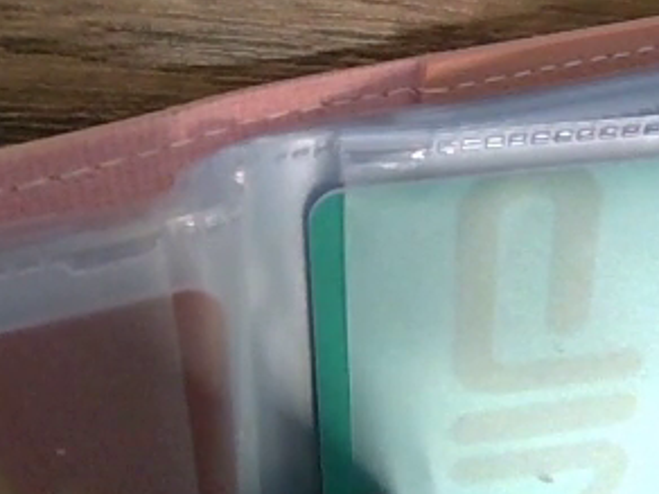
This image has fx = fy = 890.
Query: Locate the pocketed teal credit card and estimate the distance from the camera (inches).
Result: x=628, y=368, 3.6 inches
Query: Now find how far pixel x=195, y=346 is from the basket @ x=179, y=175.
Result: No basket in view
Query: i need the depth for pixel x=459, y=75
Result: 3.1 inches
Query: is pixel x=511, y=271 further away than 7 inches from cam
True or false?
Result: False
